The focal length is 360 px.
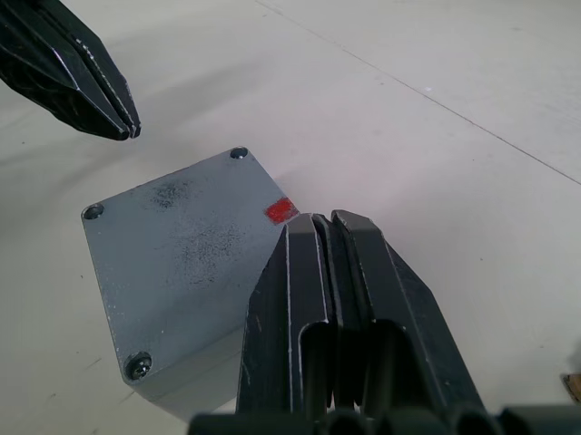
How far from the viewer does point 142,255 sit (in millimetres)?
120

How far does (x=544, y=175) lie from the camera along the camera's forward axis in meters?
0.218

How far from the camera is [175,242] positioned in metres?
0.124

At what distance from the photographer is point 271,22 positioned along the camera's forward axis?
0.371 m

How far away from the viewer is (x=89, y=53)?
4.84 inches

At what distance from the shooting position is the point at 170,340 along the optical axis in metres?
0.101

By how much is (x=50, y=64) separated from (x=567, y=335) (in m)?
0.228

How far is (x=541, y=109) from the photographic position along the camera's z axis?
260 mm

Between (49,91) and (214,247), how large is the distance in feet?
0.260

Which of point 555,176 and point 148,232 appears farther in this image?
point 555,176

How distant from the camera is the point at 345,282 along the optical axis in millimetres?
67

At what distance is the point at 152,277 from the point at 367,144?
177 mm

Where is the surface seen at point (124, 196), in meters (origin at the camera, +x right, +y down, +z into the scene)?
(-0.065, -0.007, 0.139)

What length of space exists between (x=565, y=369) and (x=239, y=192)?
153mm

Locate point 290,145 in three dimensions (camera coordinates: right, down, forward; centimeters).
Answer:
(0.0, -4.8, 24.8)

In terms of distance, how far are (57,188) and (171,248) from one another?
15.6cm

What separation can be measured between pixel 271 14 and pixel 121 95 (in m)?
0.304

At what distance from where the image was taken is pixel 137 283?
0.113m

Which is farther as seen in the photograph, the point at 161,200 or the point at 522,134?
the point at 522,134

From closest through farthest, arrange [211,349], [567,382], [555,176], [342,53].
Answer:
1. [211,349]
2. [567,382]
3. [555,176]
4. [342,53]

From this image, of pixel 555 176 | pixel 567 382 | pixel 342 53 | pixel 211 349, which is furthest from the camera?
pixel 342 53

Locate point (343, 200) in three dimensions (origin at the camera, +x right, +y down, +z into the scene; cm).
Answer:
(3.2, -0.8, 21.2)
